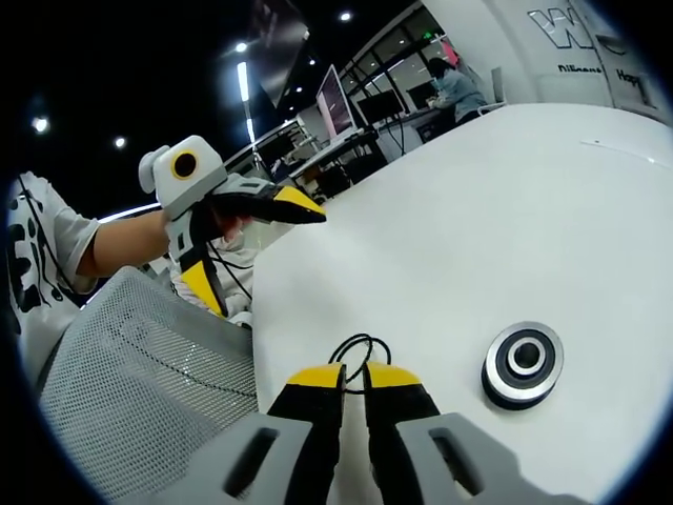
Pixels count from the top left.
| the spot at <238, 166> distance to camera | 420.6 cm |
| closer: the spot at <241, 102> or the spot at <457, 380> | the spot at <457, 380> |
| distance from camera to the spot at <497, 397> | 6.8 cm |
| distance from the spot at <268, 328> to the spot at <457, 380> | 20.0 cm |
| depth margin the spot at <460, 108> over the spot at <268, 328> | 119.5 cm |
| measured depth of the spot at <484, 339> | 10.5 cm |
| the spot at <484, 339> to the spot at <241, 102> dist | 422.2 cm |
